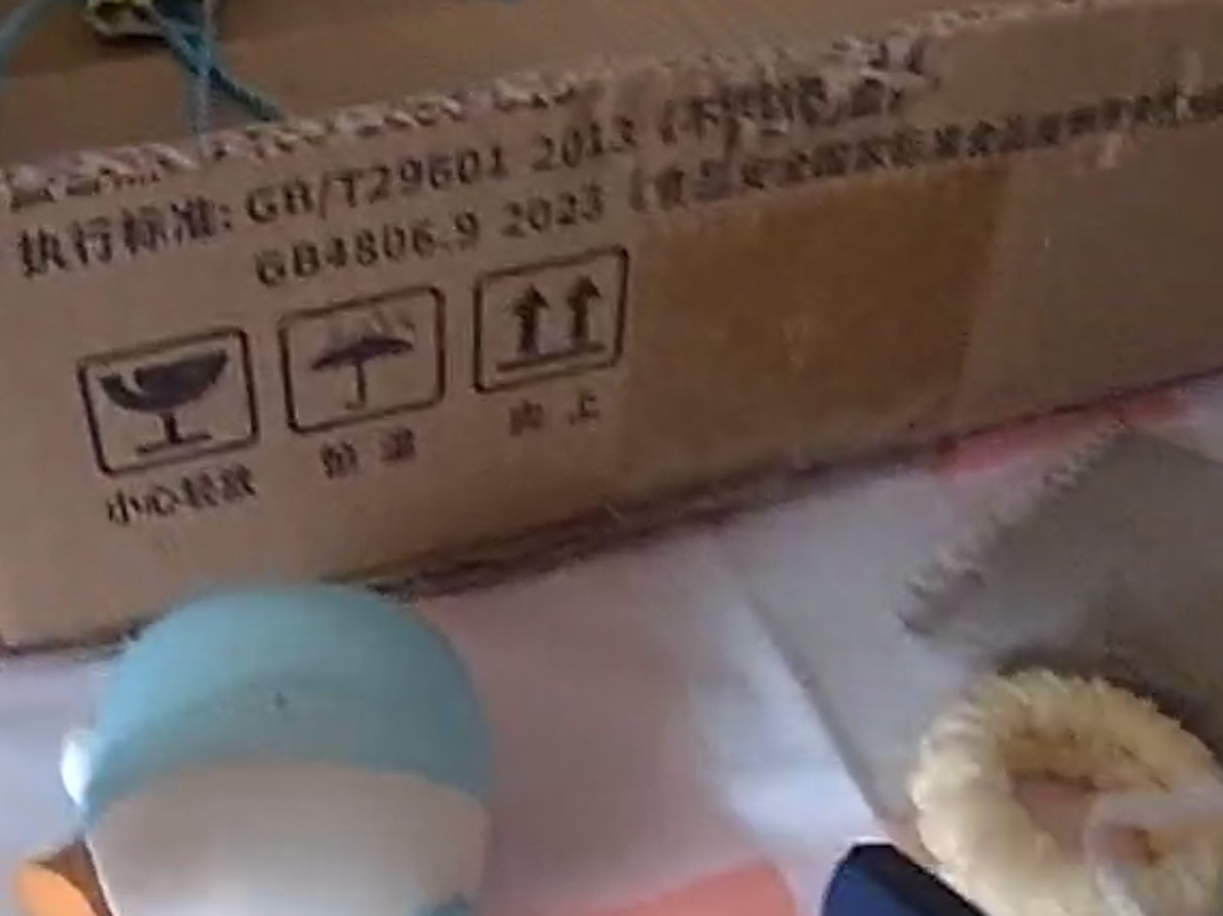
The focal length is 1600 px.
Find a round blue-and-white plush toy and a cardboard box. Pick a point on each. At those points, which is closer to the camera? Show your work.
Round blue-and-white plush toy: pixel (282, 773), depth ≈ 16.3 cm
Cardboard box: pixel (1080, 95), depth ≈ 19.9 cm
Comparison: 16.3 < 19.9
Closer: round blue-and-white plush toy
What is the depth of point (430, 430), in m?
0.208
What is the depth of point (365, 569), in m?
0.224
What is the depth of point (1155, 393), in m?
0.257
